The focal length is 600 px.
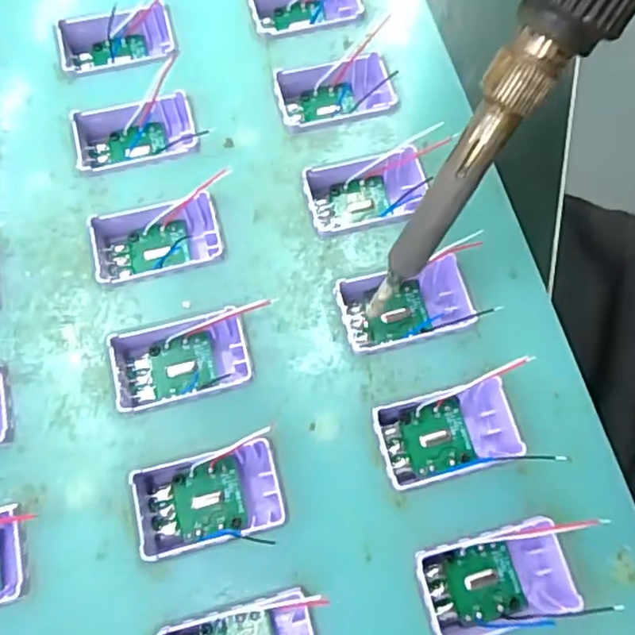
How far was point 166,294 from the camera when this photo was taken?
14.6 centimetres

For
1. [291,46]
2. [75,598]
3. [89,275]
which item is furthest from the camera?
[291,46]

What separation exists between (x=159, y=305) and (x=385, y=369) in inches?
2.21

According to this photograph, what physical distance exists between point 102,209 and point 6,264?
1.05 inches

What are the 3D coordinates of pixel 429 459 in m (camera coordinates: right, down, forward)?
(0.026, 0.033, 0.142)

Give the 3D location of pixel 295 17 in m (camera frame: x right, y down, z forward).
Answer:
(-0.007, -0.092, 0.184)

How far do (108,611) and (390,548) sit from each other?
2.35 inches

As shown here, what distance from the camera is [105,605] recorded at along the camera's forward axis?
4.84 inches

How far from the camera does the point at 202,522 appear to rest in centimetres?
13.6

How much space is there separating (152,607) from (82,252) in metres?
0.083

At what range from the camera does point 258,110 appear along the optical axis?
0.165 metres

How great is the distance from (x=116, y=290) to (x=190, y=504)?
0.176ft

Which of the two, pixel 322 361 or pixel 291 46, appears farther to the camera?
pixel 291 46

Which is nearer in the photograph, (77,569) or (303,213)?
(77,569)

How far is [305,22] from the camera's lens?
183 mm

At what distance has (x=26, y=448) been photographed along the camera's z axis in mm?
133

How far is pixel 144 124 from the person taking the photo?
6.69 inches

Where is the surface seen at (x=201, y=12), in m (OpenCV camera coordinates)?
(-0.034, -0.090, 0.176)

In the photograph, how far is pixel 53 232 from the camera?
150mm

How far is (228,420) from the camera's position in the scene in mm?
137

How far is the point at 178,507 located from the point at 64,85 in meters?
0.116

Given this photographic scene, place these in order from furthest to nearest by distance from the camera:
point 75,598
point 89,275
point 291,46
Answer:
point 291,46 → point 89,275 → point 75,598
